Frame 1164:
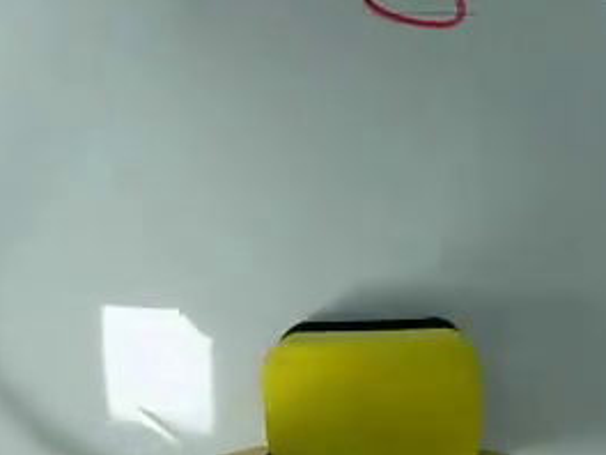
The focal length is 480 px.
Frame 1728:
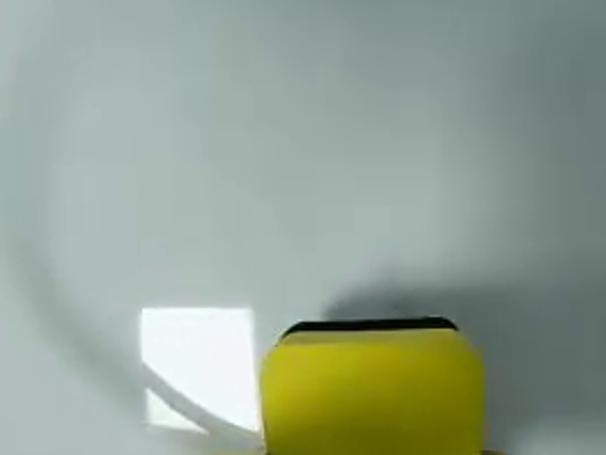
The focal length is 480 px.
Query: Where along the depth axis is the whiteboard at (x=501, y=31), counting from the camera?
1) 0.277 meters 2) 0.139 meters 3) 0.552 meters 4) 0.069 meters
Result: 2
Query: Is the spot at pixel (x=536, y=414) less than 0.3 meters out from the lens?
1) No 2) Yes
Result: 2
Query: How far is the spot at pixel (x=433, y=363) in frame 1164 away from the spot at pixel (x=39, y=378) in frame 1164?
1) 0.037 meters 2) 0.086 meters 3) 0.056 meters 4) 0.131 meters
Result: 4
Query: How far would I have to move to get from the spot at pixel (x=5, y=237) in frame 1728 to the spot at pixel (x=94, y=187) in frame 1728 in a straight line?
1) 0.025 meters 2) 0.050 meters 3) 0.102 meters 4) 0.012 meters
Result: 2
